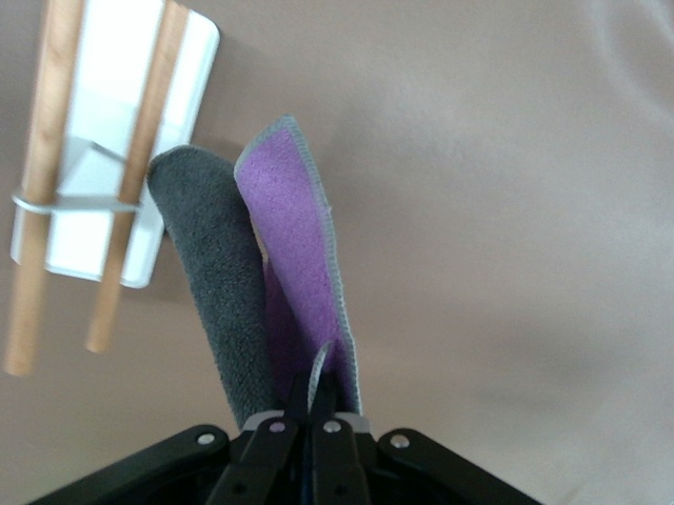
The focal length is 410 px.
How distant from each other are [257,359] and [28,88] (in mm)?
274

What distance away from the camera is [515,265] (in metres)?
0.528

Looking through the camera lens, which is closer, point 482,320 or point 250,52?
point 250,52

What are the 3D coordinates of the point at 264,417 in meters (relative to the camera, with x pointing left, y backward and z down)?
(0.024, -0.128, 0.051)

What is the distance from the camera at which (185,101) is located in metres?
0.325

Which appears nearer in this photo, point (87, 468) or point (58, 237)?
point (58, 237)

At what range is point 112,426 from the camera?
0.462 meters

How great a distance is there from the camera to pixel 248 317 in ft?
0.645

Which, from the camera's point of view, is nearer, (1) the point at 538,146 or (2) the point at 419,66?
(2) the point at 419,66

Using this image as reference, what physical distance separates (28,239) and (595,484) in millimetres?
1229

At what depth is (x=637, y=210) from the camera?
0.545 metres

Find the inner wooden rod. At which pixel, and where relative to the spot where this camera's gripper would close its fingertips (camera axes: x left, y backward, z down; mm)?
(138, 180), offset (112, -82, -109)

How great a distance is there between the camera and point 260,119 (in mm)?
350

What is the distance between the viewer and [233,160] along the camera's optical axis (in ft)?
1.181

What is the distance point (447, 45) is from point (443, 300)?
0.293 m

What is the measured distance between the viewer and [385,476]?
0.107 meters

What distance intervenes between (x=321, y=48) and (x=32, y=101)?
22.3 cm

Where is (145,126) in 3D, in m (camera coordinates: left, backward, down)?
(0.112, -0.234, -0.075)
